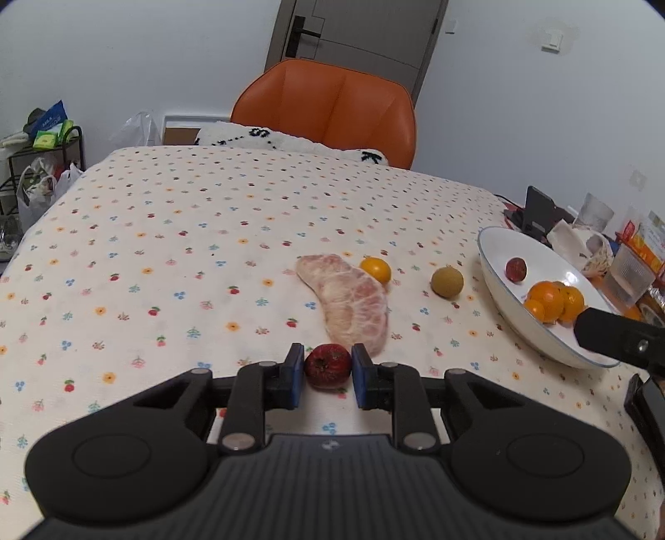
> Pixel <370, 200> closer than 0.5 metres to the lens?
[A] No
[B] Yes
B
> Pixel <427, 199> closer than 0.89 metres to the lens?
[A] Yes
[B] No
A
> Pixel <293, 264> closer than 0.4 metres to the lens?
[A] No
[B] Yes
B
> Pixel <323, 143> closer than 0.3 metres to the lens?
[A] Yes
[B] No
B
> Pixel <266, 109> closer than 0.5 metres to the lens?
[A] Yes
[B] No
B
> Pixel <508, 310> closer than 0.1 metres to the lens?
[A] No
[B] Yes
A
